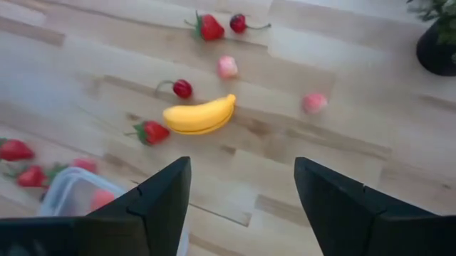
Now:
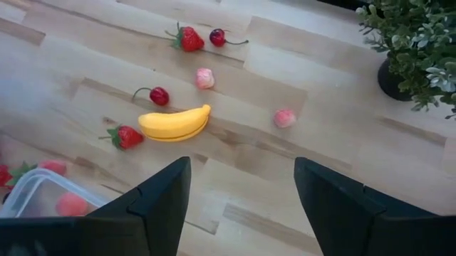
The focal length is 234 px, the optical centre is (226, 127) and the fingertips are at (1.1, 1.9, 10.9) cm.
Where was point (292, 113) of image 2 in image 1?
[322, 97]
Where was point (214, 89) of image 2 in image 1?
[237, 78]
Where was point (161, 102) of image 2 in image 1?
[184, 95]
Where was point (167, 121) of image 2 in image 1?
[191, 114]
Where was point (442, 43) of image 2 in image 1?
out of view
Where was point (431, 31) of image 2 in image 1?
out of view
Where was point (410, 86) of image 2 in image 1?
out of view
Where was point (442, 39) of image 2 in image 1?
out of view
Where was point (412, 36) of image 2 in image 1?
out of view
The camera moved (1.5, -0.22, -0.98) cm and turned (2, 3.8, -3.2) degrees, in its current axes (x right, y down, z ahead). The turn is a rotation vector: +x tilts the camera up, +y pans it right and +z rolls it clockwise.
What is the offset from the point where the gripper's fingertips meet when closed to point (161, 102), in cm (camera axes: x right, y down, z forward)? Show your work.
Match in image 1: (184, 95)
Lens distortion: small
Without the rotation = (184, 95) rotated by (-2, -3.8, 3.2) degrees = (170, 100)
Disparity in x = 170 − 161 = 9 px, too small to triangulate
Depth by eye ≈ 31.4 cm
Right of the camera = (x − centre x) × depth ÷ focal length = (161 − 226) × 31.4 ÷ 234 = -8.7 cm
Down from the camera = (y − centre y) × depth ÷ focal length = (102 − 127) × 31.4 ÷ 234 = -3.4 cm
From the fingertips = (right, down, depth) − fingertips = (-8.7, -3.4, 31.4) − (1.1, 1.9, 10.9) = (-9.8, -5.3, 20.5) cm
Between the fingers? no
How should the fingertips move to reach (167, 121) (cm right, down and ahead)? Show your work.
Match in image 1: (191, 114)
Lens distortion: small
Without the rotation = (191, 114) rotated by (-2, -3.8, 3.2) degrees = (176, 120)
Disparity in x = 176 − 167 = 9 px, too small to triangulate
Depth by eye ≈ 29.3 cm
Right of the camera = (x − centre x) × depth ÷ focal length = (167 − 226) × 29.3 ÷ 234 = -7.4 cm
Down from the camera = (y − centre y) × depth ÷ focal length = (121 − 127) × 29.3 ÷ 234 = -0.8 cm
From the fingertips = (right, down, depth) − fingertips = (-7.4, -0.8, 29.3) − (1.1, 1.9, 10.9) = (-8.5, -2.7, 18.4) cm
Between the fingers? no
